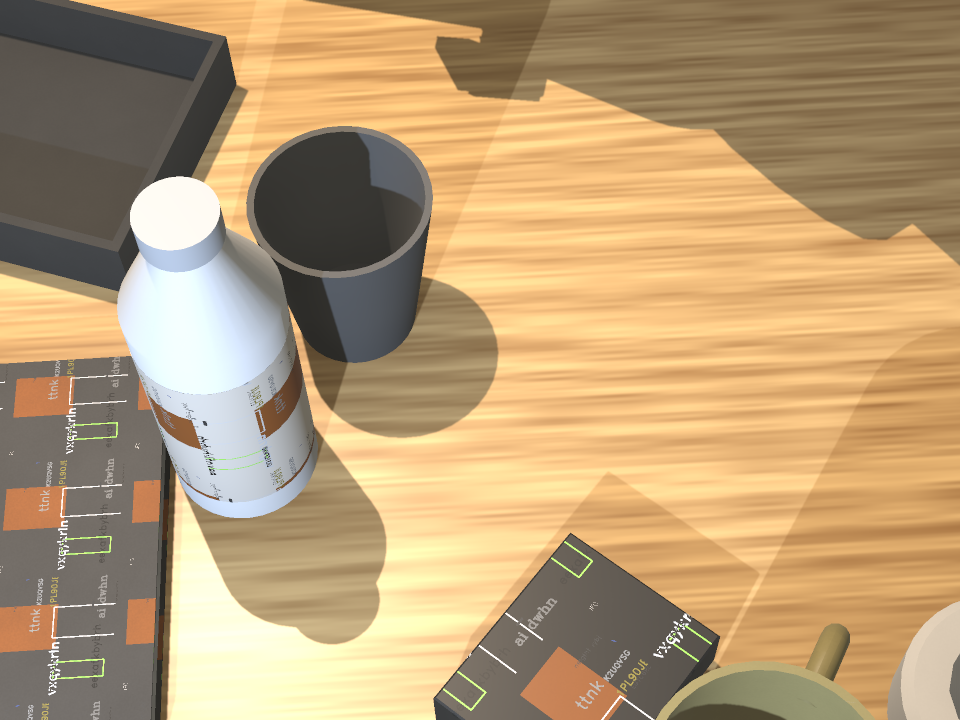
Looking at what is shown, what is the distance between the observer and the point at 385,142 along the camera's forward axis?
0.696 metres

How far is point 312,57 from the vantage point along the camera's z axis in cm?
82.7

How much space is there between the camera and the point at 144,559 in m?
0.674

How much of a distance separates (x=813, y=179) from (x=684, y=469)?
0.533 ft

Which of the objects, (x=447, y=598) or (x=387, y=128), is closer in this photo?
(x=447, y=598)

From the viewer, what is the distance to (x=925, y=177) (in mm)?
783

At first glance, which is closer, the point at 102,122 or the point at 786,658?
the point at 786,658

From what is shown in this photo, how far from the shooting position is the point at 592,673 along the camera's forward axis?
0.639m

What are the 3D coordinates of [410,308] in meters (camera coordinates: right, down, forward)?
(-0.029, -0.022, 0.722)

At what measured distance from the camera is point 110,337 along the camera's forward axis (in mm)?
748

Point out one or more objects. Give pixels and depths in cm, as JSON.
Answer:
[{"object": "bottle", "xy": [216, 353], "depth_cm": 59.7}]

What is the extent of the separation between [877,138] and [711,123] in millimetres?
77

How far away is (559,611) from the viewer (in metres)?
0.651

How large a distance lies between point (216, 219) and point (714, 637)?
244mm

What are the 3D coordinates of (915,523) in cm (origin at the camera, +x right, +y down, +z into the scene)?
(17.7, 6.6, 69.5)

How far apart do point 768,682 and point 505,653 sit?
12.1 centimetres

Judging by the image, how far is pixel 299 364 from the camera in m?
0.658

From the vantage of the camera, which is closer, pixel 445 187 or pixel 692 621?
pixel 692 621
